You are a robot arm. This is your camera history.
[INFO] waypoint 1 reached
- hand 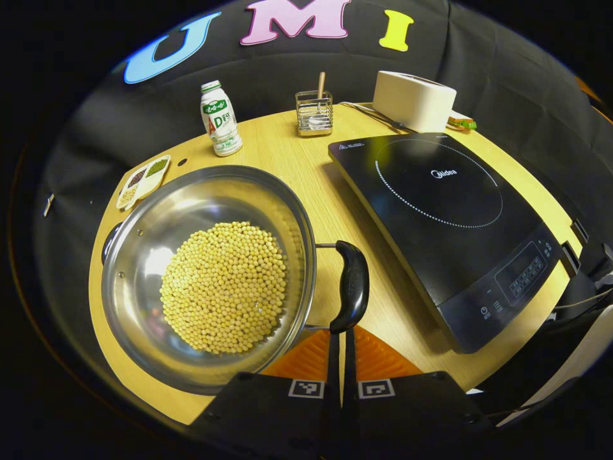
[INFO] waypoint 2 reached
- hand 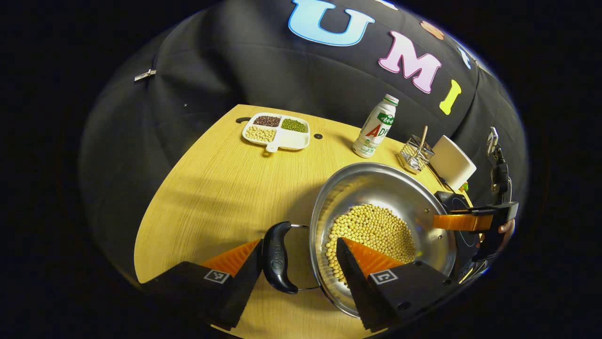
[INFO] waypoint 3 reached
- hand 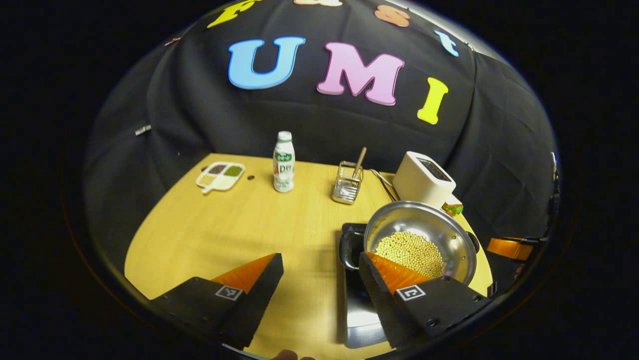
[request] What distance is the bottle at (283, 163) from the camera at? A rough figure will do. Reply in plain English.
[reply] Its depth is about 436 mm.
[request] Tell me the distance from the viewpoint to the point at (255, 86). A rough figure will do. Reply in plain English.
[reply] Close to 497 mm.
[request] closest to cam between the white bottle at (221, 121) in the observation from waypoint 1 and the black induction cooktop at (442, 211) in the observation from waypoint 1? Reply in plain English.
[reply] Going with the black induction cooktop.
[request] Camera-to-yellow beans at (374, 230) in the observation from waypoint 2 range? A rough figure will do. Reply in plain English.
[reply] Roughly 220 mm.
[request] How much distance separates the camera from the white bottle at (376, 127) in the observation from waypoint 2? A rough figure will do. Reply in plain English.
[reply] The camera is 328 mm from the white bottle at (376, 127) in the observation from waypoint 2.
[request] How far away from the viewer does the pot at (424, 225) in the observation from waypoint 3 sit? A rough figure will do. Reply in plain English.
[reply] It's about 318 mm away.
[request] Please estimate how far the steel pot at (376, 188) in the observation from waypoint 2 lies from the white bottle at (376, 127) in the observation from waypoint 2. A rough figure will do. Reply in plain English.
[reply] I get 183 mm.
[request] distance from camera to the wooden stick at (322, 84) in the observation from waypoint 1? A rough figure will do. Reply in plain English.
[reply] 356 mm.
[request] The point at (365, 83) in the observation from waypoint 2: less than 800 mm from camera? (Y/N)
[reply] Y
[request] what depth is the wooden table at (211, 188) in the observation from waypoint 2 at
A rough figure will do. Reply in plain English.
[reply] Estimated at 214 mm.
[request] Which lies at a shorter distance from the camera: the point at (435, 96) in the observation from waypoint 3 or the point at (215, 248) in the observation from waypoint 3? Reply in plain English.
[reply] The point at (215, 248) in the observation from waypoint 3 is closest.
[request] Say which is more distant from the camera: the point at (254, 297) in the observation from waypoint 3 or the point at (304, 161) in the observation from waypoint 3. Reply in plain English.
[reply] The point at (304, 161) in the observation from waypoint 3 sits farther back.
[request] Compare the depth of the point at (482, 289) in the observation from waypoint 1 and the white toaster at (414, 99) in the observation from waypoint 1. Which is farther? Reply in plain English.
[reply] The white toaster at (414, 99) in the observation from waypoint 1, I'd say.
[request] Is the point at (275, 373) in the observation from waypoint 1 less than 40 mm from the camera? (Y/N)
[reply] N
